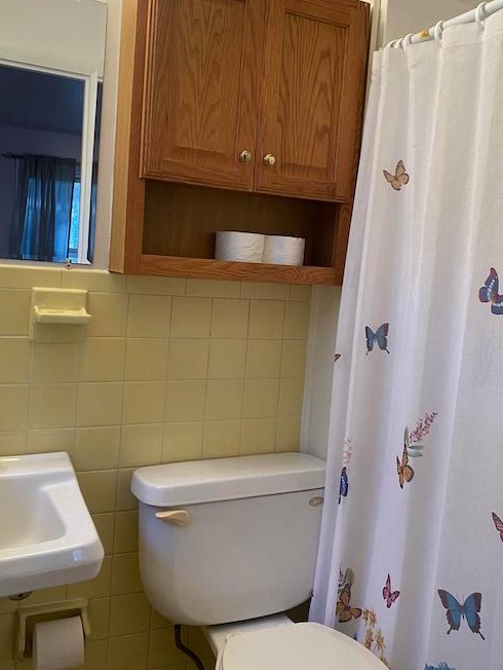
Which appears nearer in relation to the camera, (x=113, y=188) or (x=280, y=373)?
(x=113, y=188)

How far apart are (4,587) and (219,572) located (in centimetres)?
60

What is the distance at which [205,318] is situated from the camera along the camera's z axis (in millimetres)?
1685

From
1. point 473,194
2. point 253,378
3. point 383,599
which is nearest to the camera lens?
point 473,194

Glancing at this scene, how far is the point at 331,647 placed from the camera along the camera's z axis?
56.6 inches

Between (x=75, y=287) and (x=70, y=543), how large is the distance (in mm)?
614

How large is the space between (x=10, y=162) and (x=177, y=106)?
39 centimetres

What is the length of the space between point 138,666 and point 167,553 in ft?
1.43

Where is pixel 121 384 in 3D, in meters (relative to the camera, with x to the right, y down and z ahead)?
(-0.33, 0.12, 1.61)

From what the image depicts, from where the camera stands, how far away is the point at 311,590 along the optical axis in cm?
170

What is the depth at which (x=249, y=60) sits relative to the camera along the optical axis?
1467 mm

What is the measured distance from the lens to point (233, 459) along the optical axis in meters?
1.72

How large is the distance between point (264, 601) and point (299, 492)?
0.94ft

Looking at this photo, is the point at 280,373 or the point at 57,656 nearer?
the point at 57,656

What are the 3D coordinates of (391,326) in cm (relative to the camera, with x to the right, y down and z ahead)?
(33, -2, 150)

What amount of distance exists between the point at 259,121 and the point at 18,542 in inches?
43.1

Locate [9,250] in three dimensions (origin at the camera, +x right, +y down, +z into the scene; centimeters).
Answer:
(-55, -19, 144)

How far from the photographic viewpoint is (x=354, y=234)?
1.59m

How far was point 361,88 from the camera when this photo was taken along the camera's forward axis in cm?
160

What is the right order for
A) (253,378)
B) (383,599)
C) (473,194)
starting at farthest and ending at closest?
(253,378), (383,599), (473,194)

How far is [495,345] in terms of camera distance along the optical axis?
1.23 m

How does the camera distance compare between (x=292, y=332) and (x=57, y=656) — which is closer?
(x=57, y=656)

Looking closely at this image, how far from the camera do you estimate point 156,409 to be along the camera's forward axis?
1.66m
